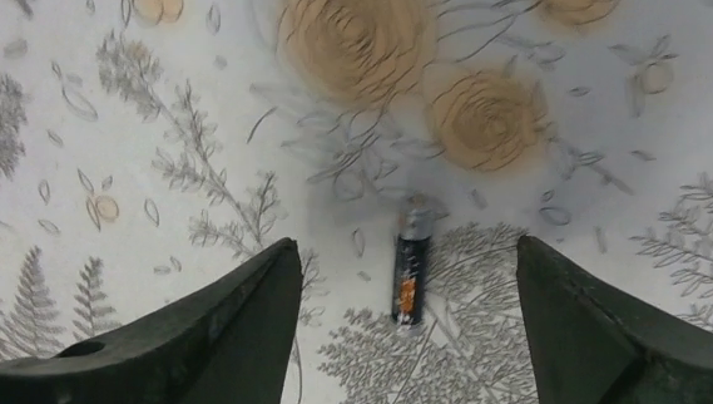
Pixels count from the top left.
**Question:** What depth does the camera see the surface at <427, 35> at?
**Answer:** 0.134m

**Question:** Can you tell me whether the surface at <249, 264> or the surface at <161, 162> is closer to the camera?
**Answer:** The surface at <249, 264>

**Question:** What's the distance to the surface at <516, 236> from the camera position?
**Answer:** 0.152m

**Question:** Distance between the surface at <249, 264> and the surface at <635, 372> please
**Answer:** 0.083m

